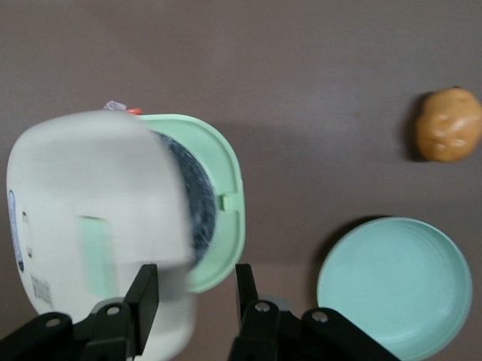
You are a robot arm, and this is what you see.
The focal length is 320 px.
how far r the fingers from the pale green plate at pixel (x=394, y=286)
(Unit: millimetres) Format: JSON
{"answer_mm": 387}
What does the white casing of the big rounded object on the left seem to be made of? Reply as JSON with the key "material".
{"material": "plastic"}
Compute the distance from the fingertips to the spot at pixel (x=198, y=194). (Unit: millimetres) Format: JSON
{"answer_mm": 105}
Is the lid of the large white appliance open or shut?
Open
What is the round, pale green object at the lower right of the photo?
A plate or shallow dish
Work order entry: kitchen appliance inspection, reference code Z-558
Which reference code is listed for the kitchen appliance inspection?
Z-558
